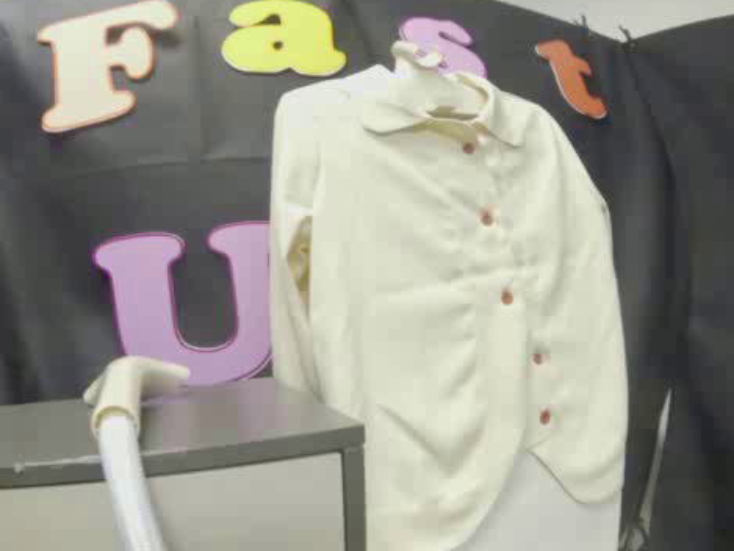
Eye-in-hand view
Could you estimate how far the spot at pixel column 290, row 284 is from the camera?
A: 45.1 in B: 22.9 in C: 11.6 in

B

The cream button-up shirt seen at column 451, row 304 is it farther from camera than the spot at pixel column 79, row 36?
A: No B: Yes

A

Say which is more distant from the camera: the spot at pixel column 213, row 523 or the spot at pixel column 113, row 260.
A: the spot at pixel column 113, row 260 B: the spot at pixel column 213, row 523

A

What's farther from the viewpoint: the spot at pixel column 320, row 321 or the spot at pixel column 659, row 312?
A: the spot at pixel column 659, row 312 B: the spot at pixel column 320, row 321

A

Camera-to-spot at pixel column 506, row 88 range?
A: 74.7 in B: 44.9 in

B

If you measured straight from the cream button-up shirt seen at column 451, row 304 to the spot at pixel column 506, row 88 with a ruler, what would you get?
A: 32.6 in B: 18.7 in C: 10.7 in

A

